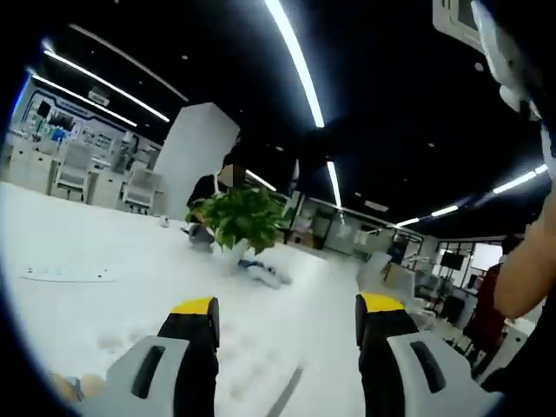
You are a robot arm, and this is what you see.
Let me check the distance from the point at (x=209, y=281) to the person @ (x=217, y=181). about 1.13 m
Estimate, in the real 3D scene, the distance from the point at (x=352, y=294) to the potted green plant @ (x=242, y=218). about 0.67 m
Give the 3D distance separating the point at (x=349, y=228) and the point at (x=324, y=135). about 3.64 m
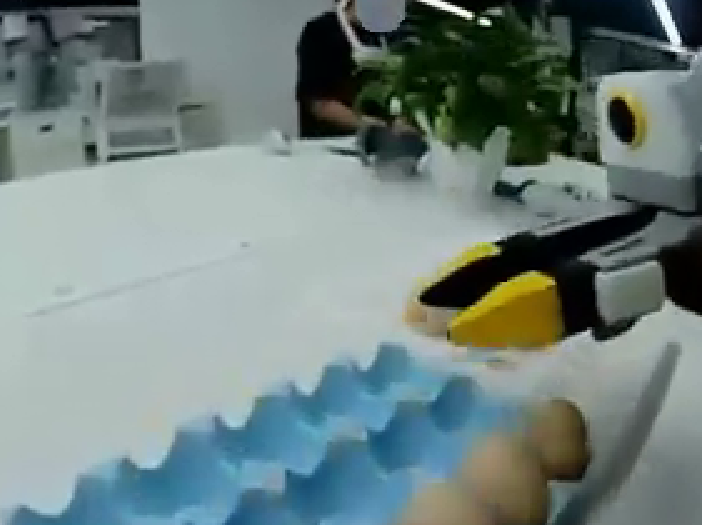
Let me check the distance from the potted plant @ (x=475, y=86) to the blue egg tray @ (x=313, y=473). about 0.73 m
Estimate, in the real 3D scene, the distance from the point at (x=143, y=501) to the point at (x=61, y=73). about 3.43 m
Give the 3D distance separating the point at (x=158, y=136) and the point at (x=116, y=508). about 2.86 m
